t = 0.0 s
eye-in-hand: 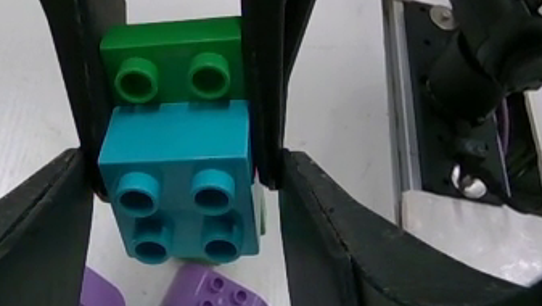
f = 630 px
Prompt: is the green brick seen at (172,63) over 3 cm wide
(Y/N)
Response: N

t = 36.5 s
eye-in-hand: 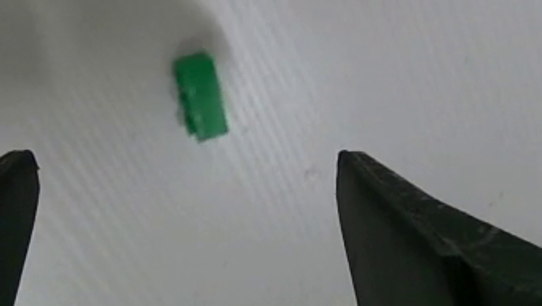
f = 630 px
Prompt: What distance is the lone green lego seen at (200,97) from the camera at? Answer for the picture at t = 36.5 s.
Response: The lone green lego seen at (200,97) sits about 17.7 cm away.

